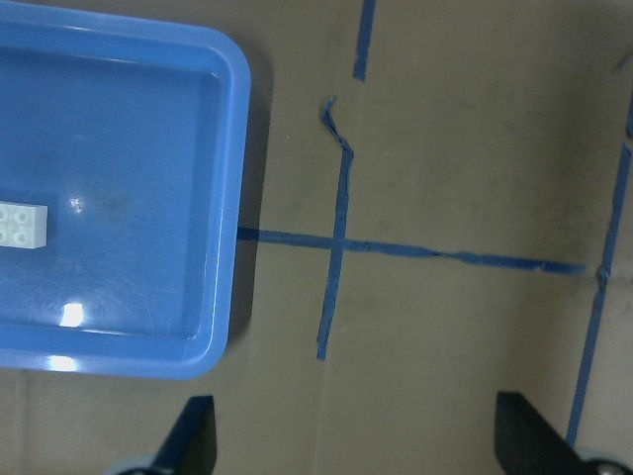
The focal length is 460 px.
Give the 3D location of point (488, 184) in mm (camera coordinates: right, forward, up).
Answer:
(142, 385, 44)

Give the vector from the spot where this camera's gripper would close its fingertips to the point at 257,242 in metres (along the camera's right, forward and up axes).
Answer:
(-0.062, 0.216, 0.053)

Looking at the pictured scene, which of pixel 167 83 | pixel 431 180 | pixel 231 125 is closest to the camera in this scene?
pixel 231 125

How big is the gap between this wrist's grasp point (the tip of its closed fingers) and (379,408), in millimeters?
263

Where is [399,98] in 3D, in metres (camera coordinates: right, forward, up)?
(0.065, 0.371, 0.112)

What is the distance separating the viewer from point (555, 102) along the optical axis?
14.96 inches

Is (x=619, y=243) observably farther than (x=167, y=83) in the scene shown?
Yes

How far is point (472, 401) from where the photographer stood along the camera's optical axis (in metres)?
0.409

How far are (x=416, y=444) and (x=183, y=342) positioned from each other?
22.4 centimetres

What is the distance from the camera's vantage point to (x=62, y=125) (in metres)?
0.356

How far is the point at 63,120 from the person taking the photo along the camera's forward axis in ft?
1.167

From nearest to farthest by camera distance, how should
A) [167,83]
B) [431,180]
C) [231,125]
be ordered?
[231,125] < [167,83] < [431,180]

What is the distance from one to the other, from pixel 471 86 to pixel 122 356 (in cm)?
35.1

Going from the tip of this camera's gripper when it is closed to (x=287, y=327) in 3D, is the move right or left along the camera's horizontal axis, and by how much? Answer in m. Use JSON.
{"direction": "left", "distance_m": 0.038}

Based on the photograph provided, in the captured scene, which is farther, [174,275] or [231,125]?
[174,275]

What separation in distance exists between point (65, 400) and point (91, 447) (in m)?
0.047

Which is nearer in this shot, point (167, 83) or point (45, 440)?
point (167, 83)

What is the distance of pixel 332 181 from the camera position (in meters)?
0.375

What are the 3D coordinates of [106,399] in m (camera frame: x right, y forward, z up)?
(-0.179, 0.387, -0.136)

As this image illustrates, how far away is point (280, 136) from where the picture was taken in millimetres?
367

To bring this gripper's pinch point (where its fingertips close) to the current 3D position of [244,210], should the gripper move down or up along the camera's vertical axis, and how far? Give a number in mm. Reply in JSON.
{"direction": "up", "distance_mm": 80}

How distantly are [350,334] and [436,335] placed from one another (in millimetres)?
75

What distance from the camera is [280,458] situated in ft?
1.323

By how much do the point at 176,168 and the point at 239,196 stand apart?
54 millimetres

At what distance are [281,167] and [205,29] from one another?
113 millimetres

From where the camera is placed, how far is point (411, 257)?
0.388 meters

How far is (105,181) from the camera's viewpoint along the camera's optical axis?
363 millimetres
